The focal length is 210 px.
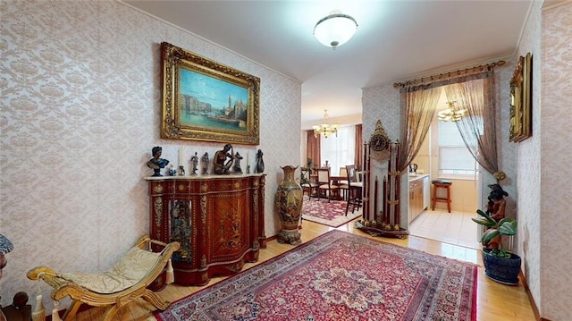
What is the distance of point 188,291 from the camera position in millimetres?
2086

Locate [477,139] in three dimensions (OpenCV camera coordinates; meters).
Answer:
(2.78, -0.31, 3.04)

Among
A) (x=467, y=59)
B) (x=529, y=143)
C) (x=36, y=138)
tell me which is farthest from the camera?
(x=467, y=59)

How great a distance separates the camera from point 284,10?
6.67ft

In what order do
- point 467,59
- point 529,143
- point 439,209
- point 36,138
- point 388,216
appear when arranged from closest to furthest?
point 36,138
point 529,143
point 467,59
point 388,216
point 439,209

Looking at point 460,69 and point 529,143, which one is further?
point 460,69

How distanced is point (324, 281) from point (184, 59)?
2.89 metres

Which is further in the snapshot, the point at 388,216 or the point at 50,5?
the point at 388,216

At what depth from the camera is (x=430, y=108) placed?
343cm

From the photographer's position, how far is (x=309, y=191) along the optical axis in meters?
6.90

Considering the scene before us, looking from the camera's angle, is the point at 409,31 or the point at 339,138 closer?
the point at 409,31

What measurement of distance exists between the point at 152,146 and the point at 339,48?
8.25ft

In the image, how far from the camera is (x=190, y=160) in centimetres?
251

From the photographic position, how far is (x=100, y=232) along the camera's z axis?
6.24 feet

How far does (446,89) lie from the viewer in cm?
338

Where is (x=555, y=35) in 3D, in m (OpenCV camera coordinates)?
(2.12, -0.98, 1.65)

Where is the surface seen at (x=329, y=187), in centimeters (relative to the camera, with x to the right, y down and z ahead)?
(124, 76, 599)

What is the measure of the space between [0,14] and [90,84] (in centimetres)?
59

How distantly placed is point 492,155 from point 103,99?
15.3ft

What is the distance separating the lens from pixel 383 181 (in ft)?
12.8

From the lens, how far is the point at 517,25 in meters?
2.21

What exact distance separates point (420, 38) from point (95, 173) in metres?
3.67

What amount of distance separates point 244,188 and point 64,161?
160 cm
